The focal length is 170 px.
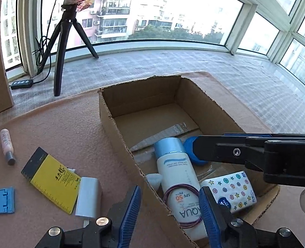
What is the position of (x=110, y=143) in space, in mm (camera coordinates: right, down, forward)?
(-67, 29, 255)

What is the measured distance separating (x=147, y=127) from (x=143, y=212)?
0.464ft

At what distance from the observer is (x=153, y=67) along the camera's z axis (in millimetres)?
464

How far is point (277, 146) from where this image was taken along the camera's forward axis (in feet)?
0.175

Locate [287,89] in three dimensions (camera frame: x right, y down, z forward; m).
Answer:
(0.768, -0.233, 0.727)

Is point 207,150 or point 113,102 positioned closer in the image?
point 207,150

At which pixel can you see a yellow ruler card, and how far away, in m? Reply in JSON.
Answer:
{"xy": [50, 178], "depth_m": 0.186}

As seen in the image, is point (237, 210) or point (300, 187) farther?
point (300, 187)

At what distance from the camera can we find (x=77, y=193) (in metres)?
0.184

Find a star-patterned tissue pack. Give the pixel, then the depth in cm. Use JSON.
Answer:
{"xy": [232, 194], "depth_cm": 18.5}

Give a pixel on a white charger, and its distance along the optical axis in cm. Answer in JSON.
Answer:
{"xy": [89, 200], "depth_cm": 15.7}

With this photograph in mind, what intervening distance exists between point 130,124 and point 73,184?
13.7cm

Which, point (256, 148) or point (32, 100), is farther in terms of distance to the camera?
point (32, 100)

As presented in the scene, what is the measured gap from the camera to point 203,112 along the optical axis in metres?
0.294

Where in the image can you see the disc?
(190,150)

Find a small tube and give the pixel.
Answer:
(7, 148)

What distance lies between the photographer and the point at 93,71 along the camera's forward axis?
15.82 inches

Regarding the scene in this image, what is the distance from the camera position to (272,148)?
55 mm

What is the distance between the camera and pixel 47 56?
334mm

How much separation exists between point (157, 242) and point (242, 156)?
15.1cm

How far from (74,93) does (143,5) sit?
15.03 inches

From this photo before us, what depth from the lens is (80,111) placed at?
0.959 ft
